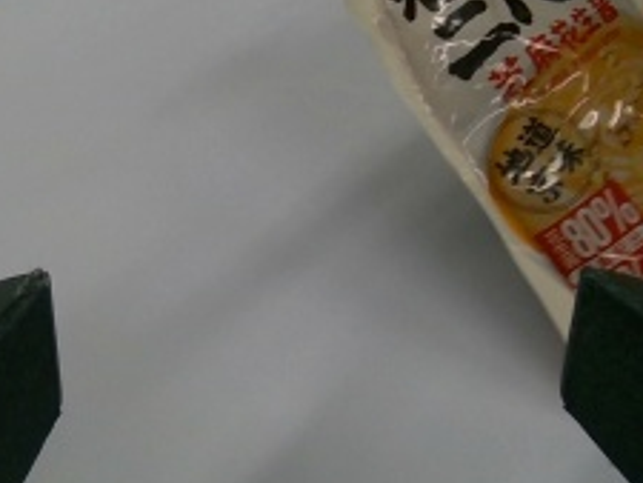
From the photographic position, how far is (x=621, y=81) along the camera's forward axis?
0.526 ft

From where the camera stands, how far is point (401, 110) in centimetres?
23.8

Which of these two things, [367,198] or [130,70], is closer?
[367,198]

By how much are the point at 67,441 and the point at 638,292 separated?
0.466 feet

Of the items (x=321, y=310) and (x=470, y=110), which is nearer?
(x=470, y=110)

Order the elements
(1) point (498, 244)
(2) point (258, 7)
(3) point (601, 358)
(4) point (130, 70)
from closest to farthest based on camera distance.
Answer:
(3) point (601, 358), (1) point (498, 244), (4) point (130, 70), (2) point (258, 7)

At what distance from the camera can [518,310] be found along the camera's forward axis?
18.2cm

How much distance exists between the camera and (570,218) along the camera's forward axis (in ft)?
0.513

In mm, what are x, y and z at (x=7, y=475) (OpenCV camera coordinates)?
(-41, 31, 76)

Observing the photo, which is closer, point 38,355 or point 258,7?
point 38,355

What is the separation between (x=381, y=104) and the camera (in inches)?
9.50

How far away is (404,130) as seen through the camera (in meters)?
0.231

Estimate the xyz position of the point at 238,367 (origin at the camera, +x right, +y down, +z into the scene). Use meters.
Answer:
(-0.024, 0.036, 0.173)

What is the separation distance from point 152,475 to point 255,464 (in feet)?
0.088

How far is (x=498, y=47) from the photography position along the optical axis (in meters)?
0.156

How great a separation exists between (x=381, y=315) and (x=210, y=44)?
15.7 centimetres

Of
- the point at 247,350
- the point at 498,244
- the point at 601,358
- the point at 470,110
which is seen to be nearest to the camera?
the point at 601,358

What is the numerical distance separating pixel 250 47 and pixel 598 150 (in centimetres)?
16.1

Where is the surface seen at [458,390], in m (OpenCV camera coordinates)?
(0.035, 0.039, 0.167)

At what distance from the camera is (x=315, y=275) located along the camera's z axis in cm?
19.2

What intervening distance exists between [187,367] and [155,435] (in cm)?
2.2

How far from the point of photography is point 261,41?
27.2 centimetres

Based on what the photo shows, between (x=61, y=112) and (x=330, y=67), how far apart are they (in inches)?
4.44
